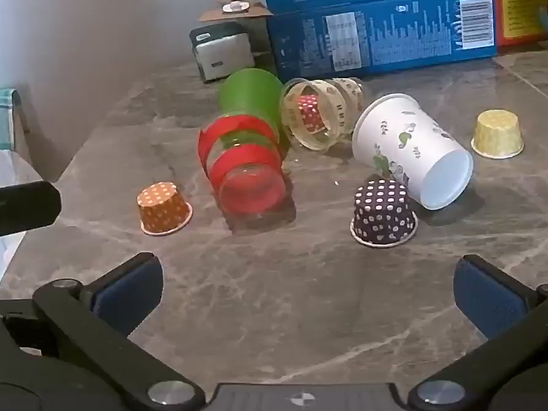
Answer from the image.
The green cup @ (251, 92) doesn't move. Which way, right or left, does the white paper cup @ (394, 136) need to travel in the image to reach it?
left
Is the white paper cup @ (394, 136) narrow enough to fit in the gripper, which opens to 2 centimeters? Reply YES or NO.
NO
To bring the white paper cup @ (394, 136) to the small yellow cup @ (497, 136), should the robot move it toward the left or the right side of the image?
right
